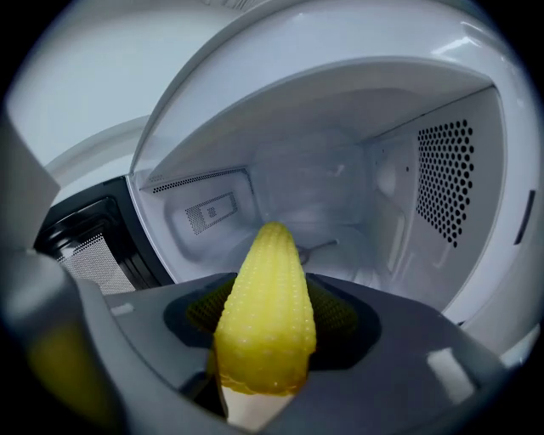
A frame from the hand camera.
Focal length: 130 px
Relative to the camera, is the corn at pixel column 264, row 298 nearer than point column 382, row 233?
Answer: Yes.
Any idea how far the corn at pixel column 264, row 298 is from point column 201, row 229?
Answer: 22.9 centimeters.
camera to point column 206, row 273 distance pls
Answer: 21.5 centimeters.
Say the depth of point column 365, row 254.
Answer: 17.5 centimeters.
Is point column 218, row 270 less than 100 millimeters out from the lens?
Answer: No.
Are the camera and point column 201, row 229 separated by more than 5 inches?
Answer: Yes.
